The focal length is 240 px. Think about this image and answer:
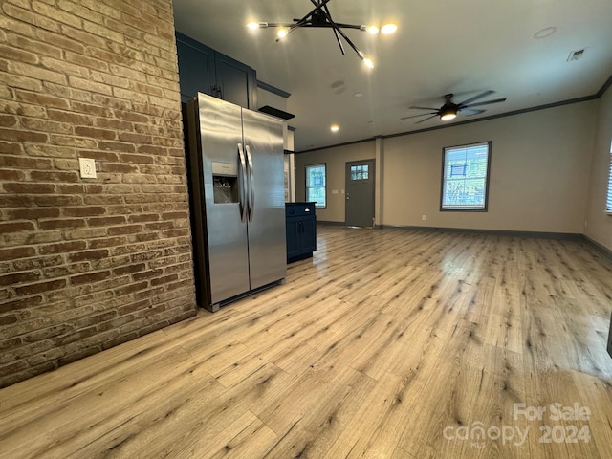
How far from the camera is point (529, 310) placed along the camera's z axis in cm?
202

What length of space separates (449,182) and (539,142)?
1768 mm

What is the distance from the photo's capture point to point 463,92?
4254mm

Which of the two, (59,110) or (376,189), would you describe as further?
(376,189)

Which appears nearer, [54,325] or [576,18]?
[54,325]

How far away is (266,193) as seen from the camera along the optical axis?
2480mm

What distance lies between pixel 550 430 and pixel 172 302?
2295 mm

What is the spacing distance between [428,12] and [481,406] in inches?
129

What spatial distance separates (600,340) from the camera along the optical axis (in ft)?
5.22

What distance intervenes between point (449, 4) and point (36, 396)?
4.20 m

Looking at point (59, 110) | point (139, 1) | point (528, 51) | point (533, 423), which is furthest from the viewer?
point (528, 51)

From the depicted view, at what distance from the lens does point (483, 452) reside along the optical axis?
0.92 meters

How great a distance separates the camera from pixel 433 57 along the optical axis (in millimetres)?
3172

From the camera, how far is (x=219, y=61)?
287 centimetres

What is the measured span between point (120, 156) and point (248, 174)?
940 millimetres

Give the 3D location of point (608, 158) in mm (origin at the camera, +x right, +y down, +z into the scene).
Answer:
(4695, -1105, 3725)

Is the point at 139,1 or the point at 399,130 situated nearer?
the point at 139,1

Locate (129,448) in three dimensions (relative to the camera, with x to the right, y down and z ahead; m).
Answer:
(-0.70, 0.87, 0.95)

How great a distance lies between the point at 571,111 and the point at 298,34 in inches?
221

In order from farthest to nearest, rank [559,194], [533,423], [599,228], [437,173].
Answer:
[437,173] → [559,194] → [599,228] → [533,423]

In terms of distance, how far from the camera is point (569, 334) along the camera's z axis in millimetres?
1673

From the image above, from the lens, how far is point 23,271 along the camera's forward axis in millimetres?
1306

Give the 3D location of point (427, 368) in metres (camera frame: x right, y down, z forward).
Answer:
(0.70, 0.80, 1.38)
